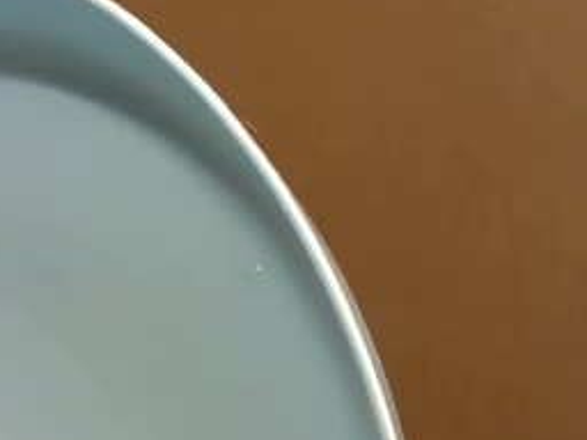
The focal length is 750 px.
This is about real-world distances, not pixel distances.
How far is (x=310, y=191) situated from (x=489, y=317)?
0.467ft

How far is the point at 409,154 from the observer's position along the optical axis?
1.468ft

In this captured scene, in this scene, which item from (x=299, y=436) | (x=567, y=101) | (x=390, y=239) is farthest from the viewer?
(x=390, y=239)

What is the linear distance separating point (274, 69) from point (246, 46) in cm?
2.5

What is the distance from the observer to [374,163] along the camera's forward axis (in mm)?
461

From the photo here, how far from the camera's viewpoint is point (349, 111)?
465 millimetres

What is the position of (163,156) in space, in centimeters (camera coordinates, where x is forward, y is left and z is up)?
(11.8, 1.9, 0.9)

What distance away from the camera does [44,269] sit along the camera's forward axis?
0.130 m

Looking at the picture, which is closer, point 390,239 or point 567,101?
point 567,101

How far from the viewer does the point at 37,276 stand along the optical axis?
13.1 cm

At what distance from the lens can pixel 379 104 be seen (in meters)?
0.453

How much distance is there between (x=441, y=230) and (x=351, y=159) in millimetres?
73

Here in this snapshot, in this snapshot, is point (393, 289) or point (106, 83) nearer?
point (106, 83)

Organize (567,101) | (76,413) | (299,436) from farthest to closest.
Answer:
(567,101)
(76,413)
(299,436)

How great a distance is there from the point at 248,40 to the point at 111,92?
389 mm

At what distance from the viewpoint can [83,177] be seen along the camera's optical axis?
0.125 m

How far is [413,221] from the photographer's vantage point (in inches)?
17.77

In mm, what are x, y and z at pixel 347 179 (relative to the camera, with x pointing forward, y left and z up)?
(474, -36, 25)

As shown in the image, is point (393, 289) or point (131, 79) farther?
point (393, 289)

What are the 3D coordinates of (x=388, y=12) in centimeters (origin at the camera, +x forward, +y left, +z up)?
(44.1, -5.7, 12.0)

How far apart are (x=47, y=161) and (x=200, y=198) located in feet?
0.096

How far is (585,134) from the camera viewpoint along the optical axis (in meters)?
0.386

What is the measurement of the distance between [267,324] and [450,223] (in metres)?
0.341
